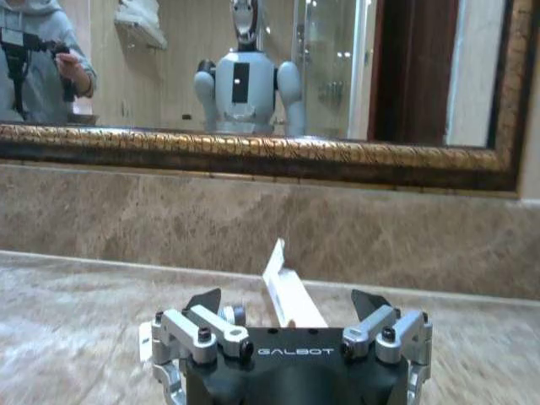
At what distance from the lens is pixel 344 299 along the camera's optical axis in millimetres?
420

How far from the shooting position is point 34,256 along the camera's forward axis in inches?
19.51

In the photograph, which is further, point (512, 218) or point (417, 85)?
point (417, 85)

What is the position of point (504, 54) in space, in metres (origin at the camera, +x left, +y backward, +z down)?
(-0.338, -0.400, -0.169)

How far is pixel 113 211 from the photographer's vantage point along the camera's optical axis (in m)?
0.485

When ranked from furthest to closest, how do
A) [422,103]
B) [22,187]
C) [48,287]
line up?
[422,103] > [22,187] > [48,287]

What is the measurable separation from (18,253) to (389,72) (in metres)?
1.602

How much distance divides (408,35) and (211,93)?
100.6 centimetres

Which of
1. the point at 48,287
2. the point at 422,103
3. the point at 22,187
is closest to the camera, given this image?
the point at 48,287

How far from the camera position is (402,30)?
1436 mm

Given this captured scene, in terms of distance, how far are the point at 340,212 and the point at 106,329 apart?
0.348m

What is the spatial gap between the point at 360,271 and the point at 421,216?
0.117 metres

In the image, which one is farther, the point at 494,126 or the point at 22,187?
the point at 22,187

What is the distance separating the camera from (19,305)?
1.175 feet

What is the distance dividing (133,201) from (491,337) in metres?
0.553

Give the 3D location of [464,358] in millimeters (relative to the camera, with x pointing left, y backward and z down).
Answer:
(-217, -310, 127)

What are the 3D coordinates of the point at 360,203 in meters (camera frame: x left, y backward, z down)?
(-0.142, -0.447, -0.006)

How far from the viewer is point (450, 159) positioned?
415 mm

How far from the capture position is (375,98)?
151.7 cm

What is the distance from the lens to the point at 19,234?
50.5 centimetres

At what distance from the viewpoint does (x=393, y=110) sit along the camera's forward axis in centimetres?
150.9

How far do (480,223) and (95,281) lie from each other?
610 millimetres
